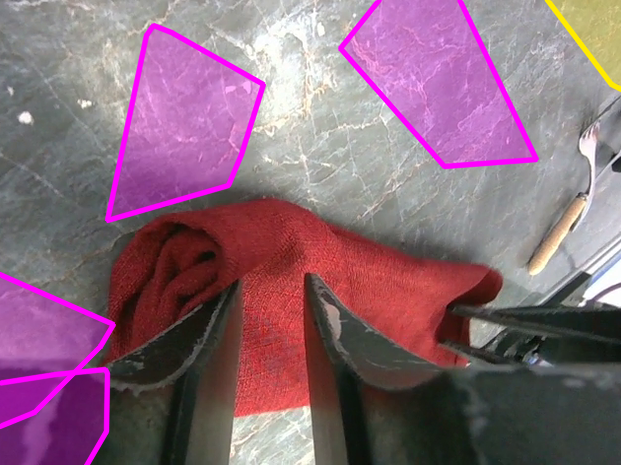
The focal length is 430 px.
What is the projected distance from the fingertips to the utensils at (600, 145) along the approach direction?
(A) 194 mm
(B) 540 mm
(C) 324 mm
A
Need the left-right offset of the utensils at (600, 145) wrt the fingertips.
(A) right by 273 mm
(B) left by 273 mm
A
